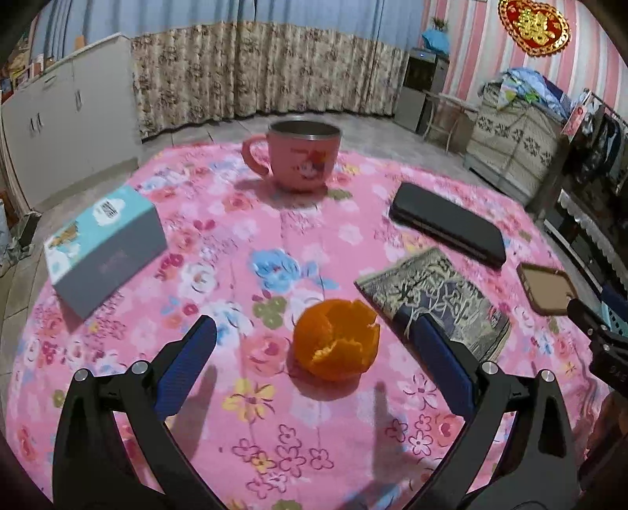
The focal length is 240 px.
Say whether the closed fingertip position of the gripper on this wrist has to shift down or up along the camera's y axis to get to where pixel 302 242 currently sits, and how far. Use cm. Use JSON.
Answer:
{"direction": "up", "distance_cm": 4.1}

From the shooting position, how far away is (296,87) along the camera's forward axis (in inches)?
77.51

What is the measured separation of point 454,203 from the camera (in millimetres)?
273

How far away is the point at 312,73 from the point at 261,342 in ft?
8.231

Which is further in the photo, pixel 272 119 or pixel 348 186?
pixel 272 119

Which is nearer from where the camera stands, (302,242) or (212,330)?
(212,330)

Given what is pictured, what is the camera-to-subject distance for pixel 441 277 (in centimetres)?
17.8

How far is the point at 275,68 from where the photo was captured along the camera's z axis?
5.641 ft

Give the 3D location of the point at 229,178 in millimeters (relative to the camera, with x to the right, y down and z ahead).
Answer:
(-102, -86, 275)

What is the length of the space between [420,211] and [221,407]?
253mm

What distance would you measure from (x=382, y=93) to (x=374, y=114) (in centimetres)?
33.1

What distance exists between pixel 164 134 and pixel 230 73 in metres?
0.764

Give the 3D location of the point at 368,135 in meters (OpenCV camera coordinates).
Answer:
(0.485, -1.010, 1.947)

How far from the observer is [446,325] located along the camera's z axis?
15.5 cm

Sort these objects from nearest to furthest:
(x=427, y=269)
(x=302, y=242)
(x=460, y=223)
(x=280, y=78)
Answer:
(x=427, y=269)
(x=302, y=242)
(x=460, y=223)
(x=280, y=78)

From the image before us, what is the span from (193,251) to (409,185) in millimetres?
255

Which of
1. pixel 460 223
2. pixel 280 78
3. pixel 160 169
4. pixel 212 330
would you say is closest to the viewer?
pixel 212 330

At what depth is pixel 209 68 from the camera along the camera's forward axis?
1.428 metres

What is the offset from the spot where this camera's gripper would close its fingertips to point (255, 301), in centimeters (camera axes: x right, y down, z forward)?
(-4.1, 0.1, 3.4)

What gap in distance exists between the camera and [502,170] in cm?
150.6

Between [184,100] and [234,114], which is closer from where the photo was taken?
[184,100]

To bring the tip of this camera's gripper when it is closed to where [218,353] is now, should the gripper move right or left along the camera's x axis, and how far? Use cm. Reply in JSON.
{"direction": "left", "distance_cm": 5.9}

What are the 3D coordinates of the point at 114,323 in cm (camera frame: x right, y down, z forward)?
(-14.8, 5.5, 12.8)

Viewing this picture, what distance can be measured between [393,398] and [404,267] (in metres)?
0.107

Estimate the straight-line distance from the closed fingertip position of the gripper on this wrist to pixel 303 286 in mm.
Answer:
49

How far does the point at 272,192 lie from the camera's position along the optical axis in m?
0.261

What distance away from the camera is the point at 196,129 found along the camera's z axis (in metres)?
1.714
